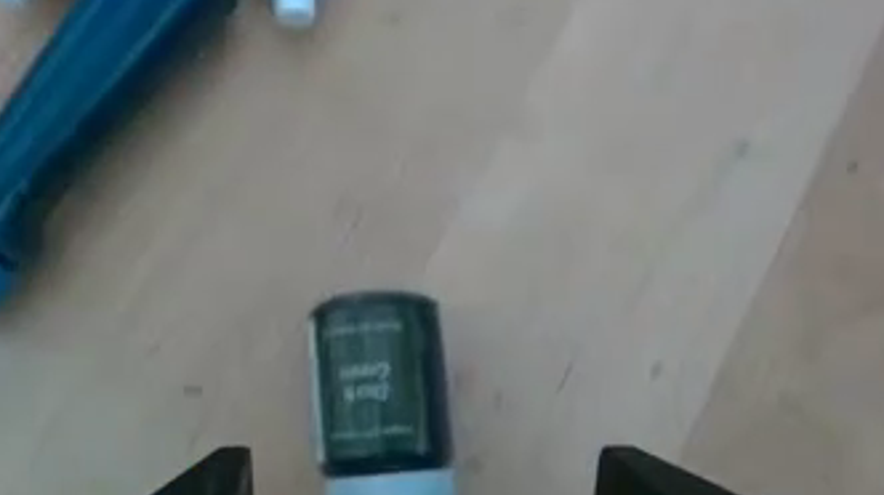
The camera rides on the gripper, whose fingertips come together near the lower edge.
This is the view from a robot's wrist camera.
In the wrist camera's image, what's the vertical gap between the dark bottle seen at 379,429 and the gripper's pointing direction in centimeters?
up: 0.3 centimeters
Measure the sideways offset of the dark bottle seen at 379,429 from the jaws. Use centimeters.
left: 0.5 centimeters
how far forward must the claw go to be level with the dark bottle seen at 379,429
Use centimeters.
0.7 centimeters
